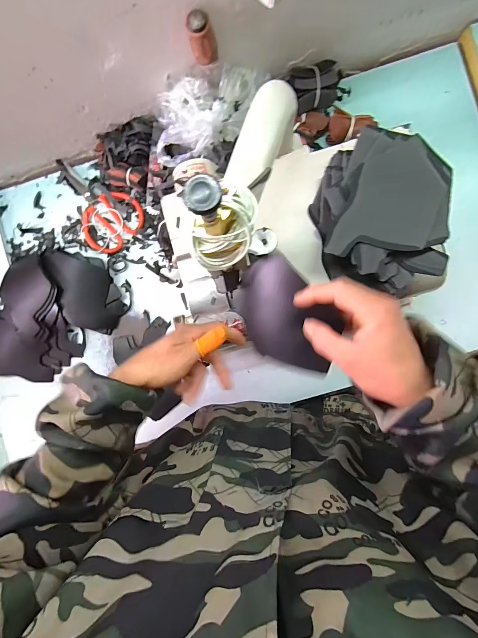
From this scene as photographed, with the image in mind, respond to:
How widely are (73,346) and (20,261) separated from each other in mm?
187

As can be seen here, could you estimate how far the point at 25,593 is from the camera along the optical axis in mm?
212

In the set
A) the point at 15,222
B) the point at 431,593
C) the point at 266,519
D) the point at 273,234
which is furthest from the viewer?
the point at 15,222

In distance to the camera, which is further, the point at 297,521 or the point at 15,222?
the point at 15,222

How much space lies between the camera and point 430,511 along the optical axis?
270 millimetres

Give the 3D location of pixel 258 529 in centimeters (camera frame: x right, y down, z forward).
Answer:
(1.5, 16.4, 22.9)

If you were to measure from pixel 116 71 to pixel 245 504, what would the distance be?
561 mm

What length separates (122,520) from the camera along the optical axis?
0.869ft

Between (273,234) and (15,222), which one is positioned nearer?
(273,234)

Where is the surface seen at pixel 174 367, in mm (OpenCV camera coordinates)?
(-69, 52, 312)

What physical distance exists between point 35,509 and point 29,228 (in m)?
0.491

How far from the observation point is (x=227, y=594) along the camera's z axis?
0.183 metres

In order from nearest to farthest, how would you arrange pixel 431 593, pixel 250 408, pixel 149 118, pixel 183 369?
pixel 431 593 → pixel 183 369 → pixel 250 408 → pixel 149 118

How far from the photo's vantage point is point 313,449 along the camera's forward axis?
0.366 metres

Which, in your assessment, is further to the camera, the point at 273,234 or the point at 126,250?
the point at 126,250

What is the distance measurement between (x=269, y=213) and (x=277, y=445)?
29.4 cm

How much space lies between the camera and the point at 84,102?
0.442 metres

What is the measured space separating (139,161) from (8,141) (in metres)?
0.222

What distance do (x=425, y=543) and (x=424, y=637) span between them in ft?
0.346

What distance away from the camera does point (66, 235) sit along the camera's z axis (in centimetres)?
54.8

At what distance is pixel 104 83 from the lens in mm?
419

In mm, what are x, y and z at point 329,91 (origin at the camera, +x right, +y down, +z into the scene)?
(155, -388, 499)

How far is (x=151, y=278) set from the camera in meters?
0.541
